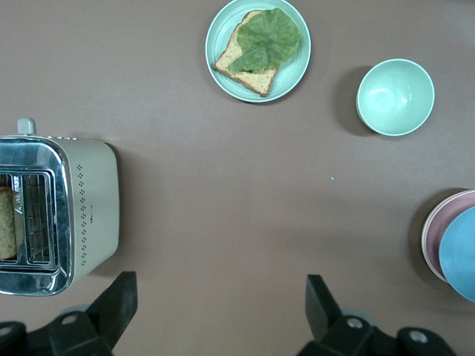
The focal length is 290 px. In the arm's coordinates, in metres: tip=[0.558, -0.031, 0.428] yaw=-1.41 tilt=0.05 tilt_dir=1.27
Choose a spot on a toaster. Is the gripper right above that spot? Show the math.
Toaster: pixel (60, 181)
Where the gripper would land: (244, 197)
Gap right in the picture ≈ -0.271 m
Gap up in the picture ≈ 0.048 m
Picture right, in the arm's axes = (cos(yaw), sin(yaw)) = (cos(-1.41), sin(-1.41)) = (0.160, -0.987)
Picture up, in the arm's axes = (-sin(yaw), cos(yaw)) = (0.987, 0.160)
Move = gap right * picture right + gap up * picture up = -0.271 * (0.160, -0.987) + 0.048 * (0.987, 0.160) = (0.004, 0.275) m
New position = tip + move = (0.558, -0.031) + (0.004, 0.275) = (0.562, 0.244) m
Distance to move = sqrt(0.004^2 + 0.275^2) = 0.275 m
Lined up (within 0.02 m)? 0.275 >= 0.02, so no
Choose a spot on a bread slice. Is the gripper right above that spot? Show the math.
Bread slice: pixel (7, 218)
Where the gripper would land: (244, 197)
Gap right in the picture ≈ -0.358 m
Gap up in the picture ≈ -0.007 m
Picture right, in the arm's axes = (cos(yaw), sin(yaw)) = (cos(-1.41), sin(-1.41)) = (0.160, -0.987)
Picture up, in the arm's axes = (-sin(yaw), cos(yaw)) = (0.987, 0.160)
Move = gap right * picture right + gap up * picture up = -0.358 * (0.160, -0.987) + (-0.007) * (0.987, 0.160) = (-0.064, 0.352) m
New position = tip + move = (0.558, -0.031) + (-0.064, 0.352) = (0.494, 0.321) m
Distance to move = sqrt((-0.064)^2 + 0.352^2) = 0.358 m
Lined up (within 0.02 m)? 0.358 >= 0.02, so no
